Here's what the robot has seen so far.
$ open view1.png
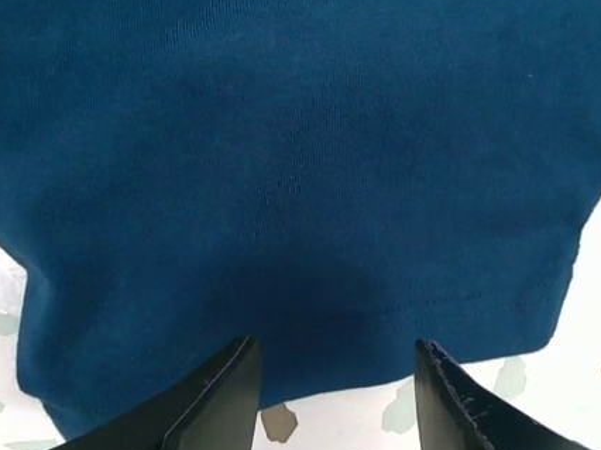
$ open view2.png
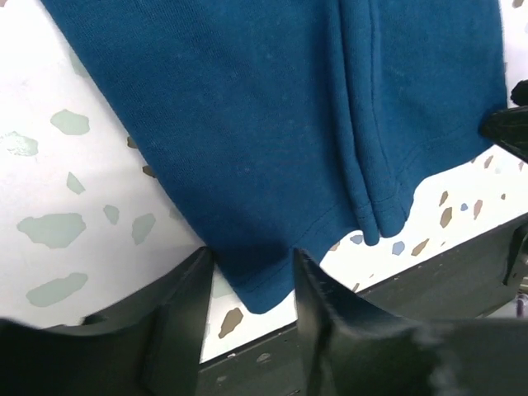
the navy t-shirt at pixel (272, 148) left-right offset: right 0.4 inches
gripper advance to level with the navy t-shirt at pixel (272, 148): 1.2 inches
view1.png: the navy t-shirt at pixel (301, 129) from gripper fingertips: 2.3 inches
